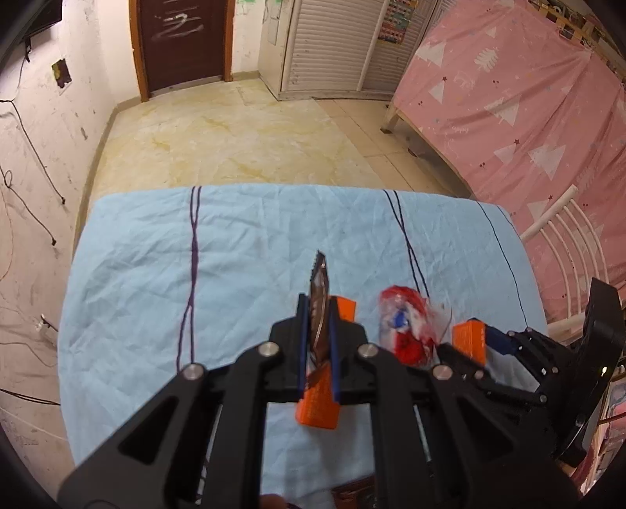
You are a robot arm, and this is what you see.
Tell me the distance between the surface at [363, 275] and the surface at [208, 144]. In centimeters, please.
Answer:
My estimate is 147.1 centimeters.
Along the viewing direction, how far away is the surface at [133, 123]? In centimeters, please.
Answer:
Somewhere near 132.2 centimeters.
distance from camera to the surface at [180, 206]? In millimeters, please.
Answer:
201 millimeters or so.
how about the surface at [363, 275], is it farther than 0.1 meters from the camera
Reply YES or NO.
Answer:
YES
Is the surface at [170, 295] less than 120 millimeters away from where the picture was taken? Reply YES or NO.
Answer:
NO
